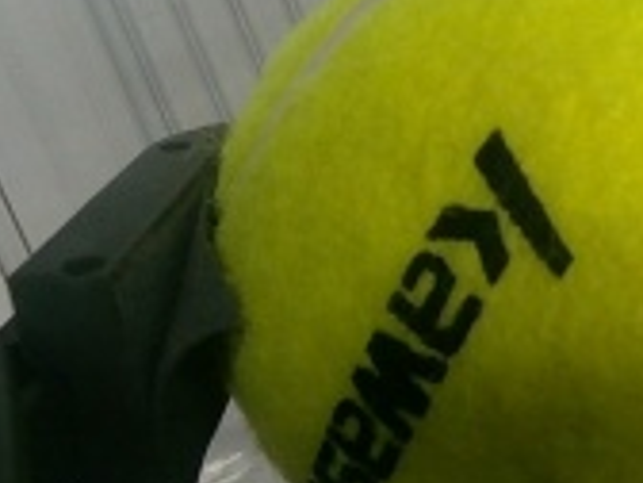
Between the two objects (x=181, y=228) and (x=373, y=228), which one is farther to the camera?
(x=181, y=228)

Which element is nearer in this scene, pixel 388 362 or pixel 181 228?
pixel 388 362

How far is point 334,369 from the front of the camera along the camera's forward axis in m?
0.06

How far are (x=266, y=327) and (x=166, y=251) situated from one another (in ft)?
0.05

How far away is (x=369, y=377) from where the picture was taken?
0.205ft

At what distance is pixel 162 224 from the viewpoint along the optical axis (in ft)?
0.27

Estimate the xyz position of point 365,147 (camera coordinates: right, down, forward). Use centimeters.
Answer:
(0.3, -0.7, 6.1)

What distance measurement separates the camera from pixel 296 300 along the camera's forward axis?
0.219 ft

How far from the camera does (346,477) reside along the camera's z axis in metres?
0.07

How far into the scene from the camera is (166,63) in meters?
0.17

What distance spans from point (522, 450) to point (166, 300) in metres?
0.04

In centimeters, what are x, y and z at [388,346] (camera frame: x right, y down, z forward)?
(0.5, 0.8, 6.1)

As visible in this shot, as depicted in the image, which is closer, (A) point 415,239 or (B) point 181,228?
(A) point 415,239

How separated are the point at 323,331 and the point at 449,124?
19 millimetres

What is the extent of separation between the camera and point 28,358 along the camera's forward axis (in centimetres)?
7.5

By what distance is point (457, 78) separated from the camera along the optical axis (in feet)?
0.19

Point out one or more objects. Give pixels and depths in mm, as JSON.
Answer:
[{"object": "tennis ball", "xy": [556, 262], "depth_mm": 53}]
